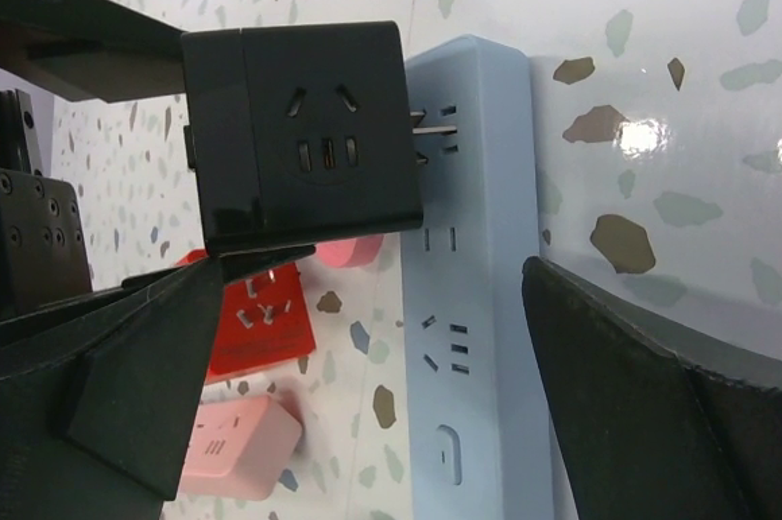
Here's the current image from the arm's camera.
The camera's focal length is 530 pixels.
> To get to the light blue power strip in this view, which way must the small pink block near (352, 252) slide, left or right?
Right
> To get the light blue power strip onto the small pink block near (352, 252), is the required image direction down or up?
Up
